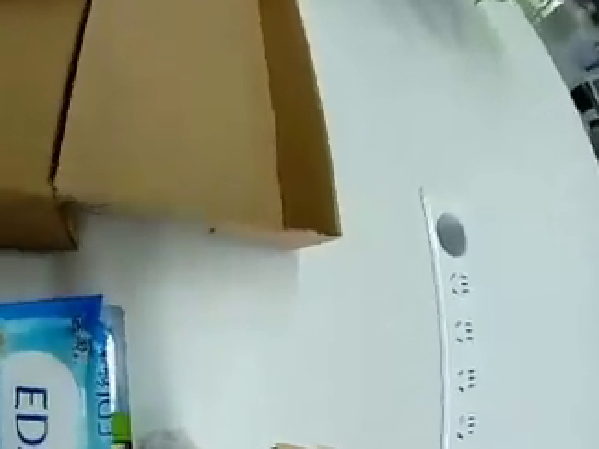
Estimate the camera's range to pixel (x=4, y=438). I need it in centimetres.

Roughly 12.7 centimetres.

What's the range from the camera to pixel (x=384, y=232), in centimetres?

Roughly 31.1 centimetres.

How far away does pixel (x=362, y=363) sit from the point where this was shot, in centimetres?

Roughly 26.4 centimetres.

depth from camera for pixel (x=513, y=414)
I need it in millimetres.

Roughly 318 millimetres.

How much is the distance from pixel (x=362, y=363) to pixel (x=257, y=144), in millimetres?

Roughly 172 millimetres.

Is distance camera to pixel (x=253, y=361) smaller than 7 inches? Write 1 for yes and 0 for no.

0

